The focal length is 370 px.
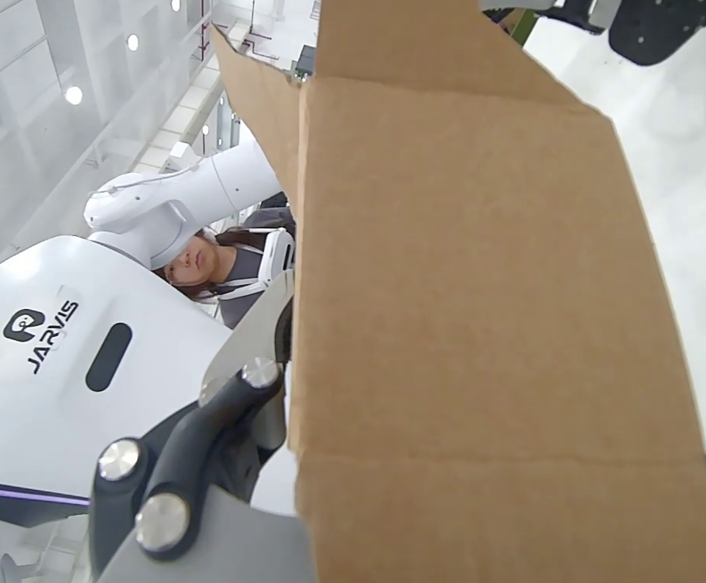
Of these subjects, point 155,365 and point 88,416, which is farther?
point 155,365

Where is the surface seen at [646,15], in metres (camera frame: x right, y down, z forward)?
(0.138, -0.129, 0.165)

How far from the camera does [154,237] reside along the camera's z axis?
50.7 cm

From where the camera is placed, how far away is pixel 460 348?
0.206 ft

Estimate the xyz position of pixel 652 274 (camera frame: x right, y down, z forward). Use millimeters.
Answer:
(58, -3, 74)

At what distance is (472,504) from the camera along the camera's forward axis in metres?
0.054

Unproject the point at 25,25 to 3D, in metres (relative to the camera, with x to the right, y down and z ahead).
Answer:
(-3.675, -2.992, 3.403)

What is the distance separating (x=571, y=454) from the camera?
0.193ft

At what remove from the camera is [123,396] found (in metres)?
0.339

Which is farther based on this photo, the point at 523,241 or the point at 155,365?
the point at 155,365

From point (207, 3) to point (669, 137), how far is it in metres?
8.071

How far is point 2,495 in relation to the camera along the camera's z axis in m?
0.279

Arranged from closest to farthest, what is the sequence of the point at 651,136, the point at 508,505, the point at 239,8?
the point at 508,505 → the point at 651,136 → the point at 239,8

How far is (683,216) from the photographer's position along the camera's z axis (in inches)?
11.42

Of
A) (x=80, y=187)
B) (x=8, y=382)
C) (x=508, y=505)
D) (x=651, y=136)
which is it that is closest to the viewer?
(x=508, y=505)

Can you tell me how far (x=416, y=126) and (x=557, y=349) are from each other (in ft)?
0.169

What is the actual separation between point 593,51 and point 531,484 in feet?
1.688

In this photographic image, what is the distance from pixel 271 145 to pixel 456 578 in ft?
0.352

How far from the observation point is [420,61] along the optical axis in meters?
0.081

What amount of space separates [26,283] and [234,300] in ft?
2.135

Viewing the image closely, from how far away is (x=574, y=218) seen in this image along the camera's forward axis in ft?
0.250

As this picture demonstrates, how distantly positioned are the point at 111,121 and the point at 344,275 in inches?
254.24

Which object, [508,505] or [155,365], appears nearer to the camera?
[508,505]
